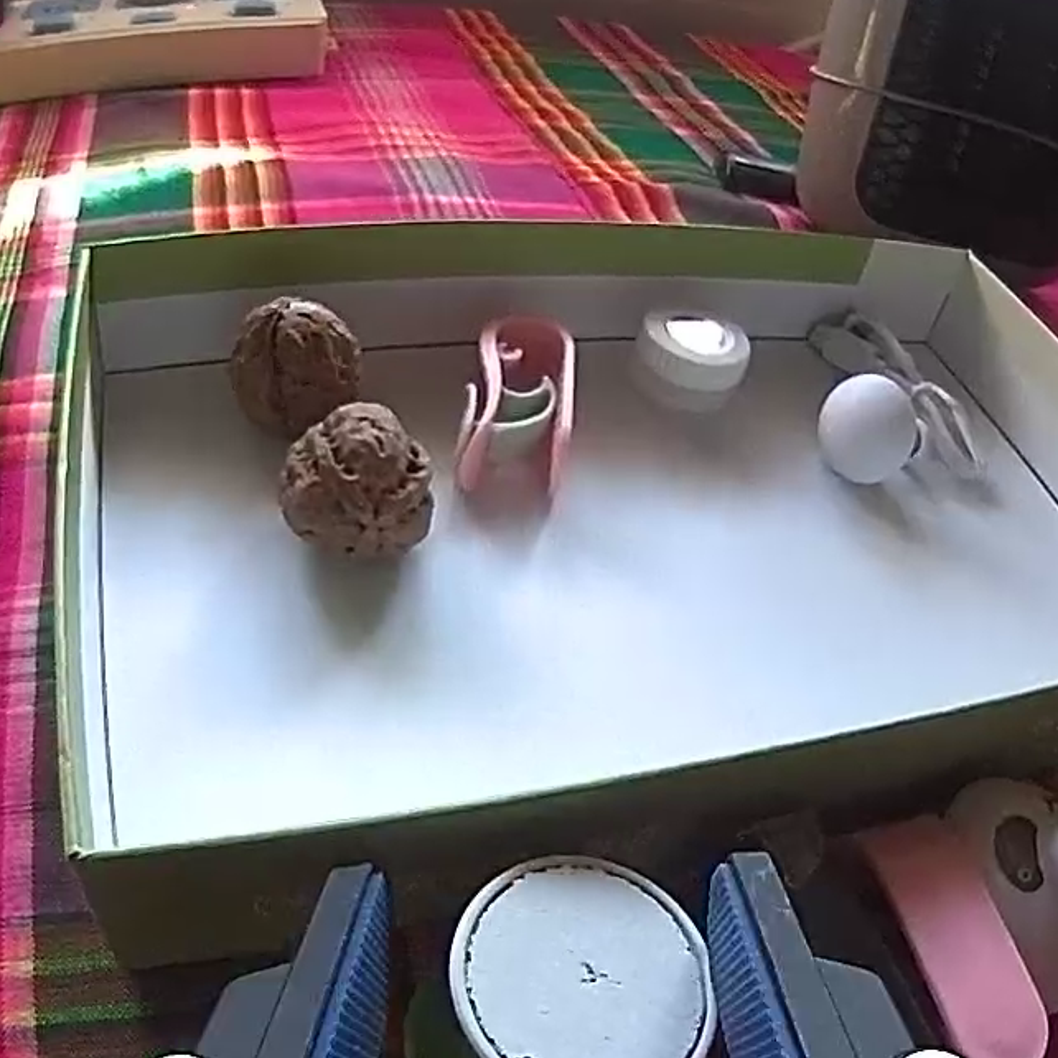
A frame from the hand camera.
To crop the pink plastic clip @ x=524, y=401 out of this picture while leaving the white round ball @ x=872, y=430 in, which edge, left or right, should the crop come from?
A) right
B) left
B
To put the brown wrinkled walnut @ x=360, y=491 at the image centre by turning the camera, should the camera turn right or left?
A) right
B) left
B
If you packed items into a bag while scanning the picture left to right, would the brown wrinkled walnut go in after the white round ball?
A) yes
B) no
B
